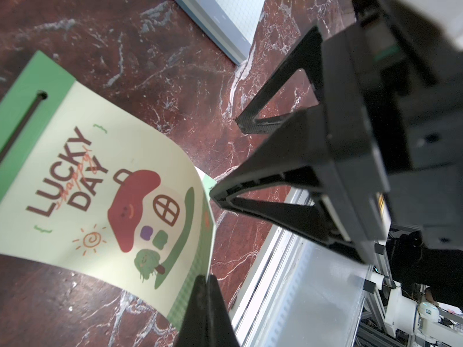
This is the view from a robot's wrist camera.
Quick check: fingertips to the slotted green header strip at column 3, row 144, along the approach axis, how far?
approx. 2.7 cm

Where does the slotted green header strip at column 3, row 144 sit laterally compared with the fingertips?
9.7 cm to the left

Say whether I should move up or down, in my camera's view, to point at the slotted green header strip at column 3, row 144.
up

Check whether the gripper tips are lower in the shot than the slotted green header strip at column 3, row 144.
yes

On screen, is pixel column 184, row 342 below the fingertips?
yes

